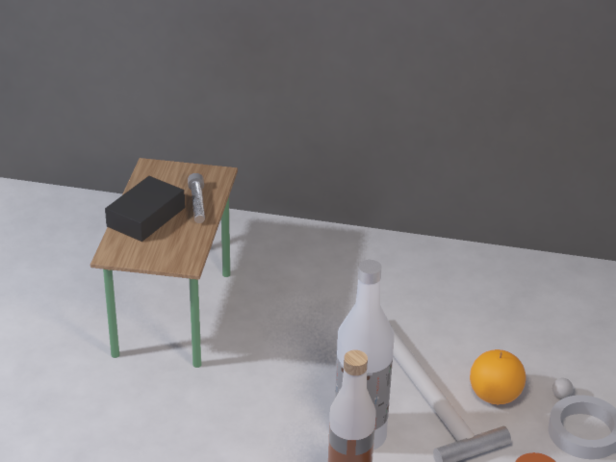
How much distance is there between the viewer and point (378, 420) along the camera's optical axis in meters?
1.828

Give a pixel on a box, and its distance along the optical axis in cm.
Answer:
(144, 208), 192.3 cm

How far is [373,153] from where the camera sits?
7.192 ft

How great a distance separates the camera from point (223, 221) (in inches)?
82.63

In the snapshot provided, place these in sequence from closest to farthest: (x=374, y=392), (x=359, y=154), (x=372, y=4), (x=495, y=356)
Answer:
(x=374, y=392), (x=495, y=356), (x=372, y=4), (x=359, y=154)

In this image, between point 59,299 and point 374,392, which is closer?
point 374,392

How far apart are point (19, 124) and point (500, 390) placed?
3.190 ft

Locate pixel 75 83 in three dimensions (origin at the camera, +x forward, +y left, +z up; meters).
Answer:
(2.231, 0.392, 0.249)

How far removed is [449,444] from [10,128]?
984mm

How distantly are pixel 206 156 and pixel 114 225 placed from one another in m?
0.371

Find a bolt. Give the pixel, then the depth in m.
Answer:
(196, 195), 1.977 m

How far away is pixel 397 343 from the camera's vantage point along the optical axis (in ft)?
6.576

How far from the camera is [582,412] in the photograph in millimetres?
1923

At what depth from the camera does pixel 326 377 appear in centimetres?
197.7

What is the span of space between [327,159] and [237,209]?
0.204m

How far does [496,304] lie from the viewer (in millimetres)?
2122

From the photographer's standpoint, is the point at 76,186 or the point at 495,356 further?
the point at 76,186

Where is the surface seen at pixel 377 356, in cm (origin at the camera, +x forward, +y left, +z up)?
(175.2, -9.2, -16.6)

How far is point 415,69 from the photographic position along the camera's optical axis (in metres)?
2.085
